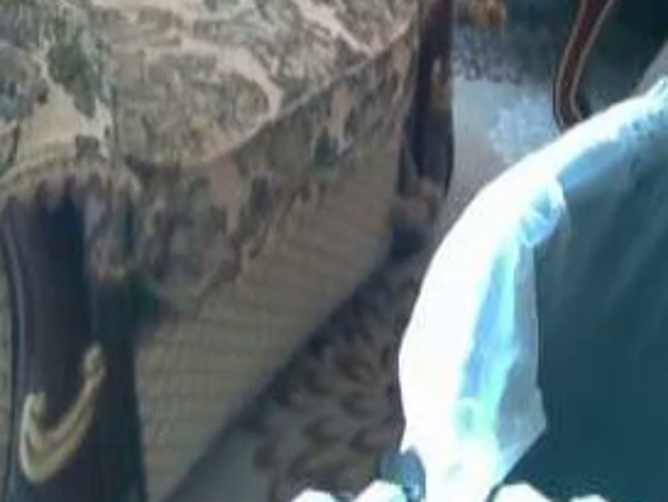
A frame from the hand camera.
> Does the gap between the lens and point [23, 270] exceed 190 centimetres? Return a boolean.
false
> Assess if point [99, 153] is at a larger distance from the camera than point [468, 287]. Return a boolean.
true
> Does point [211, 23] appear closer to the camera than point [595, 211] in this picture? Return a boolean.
false
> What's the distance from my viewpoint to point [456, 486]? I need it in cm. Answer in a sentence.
In camera coordinates, point [456, 486] has a depth of 17.4 centimetres.
